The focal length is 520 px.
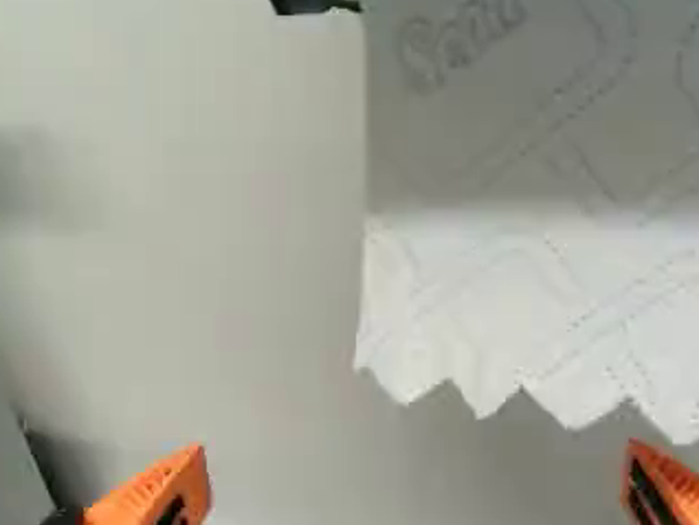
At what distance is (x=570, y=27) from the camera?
0.368 feet

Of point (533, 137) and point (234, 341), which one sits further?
point (234, 341)

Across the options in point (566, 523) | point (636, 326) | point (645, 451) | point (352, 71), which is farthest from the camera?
point (566, 523)

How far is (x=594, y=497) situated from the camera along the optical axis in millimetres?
339

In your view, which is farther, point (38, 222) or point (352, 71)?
point (38, 222)

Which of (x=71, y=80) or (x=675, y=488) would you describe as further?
(x=71, y=80)

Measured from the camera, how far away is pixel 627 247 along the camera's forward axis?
4.51 inches

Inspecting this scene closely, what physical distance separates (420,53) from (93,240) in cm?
36.1

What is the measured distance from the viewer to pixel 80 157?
40.0cm

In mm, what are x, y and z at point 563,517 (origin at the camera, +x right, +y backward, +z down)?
(158, -353, 188)

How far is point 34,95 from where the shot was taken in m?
0.40

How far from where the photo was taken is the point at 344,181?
333mm

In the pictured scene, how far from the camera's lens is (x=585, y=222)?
118 mm

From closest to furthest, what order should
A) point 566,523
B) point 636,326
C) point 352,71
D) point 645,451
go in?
point 636,326
point 645,451
point 352,71
point 566,523

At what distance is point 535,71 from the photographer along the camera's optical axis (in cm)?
11.7

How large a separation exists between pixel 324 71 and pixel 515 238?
0.23 metres

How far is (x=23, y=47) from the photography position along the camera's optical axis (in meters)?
0.39

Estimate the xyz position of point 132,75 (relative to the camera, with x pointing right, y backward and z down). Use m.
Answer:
(-0.133, -0.364, -0.114)

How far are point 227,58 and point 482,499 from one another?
0.35m

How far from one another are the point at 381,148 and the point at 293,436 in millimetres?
335

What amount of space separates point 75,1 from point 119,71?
0.04m

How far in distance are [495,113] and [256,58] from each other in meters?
0.24

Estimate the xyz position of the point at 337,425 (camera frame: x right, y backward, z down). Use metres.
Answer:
(-0.010, -0.398, 0.126)
